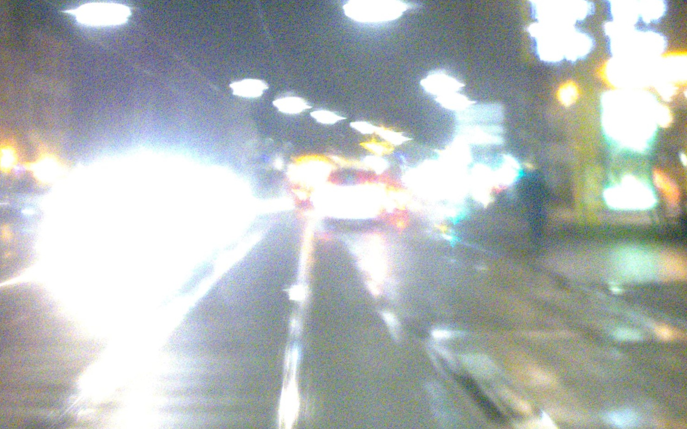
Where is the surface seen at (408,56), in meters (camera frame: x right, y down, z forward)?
(2.51, -6.01, 60.85)

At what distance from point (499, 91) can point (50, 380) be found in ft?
162

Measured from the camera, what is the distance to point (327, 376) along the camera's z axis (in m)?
12.9

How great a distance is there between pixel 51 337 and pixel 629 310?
7.34 metres

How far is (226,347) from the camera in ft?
48.3

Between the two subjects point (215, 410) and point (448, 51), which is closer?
point (215, 410)

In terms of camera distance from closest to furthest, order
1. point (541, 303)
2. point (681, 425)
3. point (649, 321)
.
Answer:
point (681, 425)
point (649, 321)
point (541, 303)

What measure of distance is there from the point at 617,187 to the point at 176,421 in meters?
32.5

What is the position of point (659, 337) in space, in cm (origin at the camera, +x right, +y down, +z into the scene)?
(321, 124, 1627)

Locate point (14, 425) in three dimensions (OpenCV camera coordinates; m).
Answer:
(-2.09, 1.33, 10.10)

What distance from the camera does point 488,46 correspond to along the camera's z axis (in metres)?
60.8

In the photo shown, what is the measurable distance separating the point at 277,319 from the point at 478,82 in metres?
43.9

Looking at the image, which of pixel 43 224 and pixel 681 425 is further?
pixel 43 224

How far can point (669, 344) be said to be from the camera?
15.4m

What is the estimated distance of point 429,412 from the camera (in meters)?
10.7

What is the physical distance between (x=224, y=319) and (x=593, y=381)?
257 inches

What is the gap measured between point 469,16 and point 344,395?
5035 centimetres

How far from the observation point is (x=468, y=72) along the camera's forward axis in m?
60.9

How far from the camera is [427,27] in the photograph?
200ft

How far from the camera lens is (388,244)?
164 ft

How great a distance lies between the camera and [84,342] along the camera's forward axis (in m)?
15.1

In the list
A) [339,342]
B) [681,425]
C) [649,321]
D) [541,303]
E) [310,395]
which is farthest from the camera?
[541,303]

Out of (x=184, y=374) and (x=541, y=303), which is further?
(x=541, y=303)
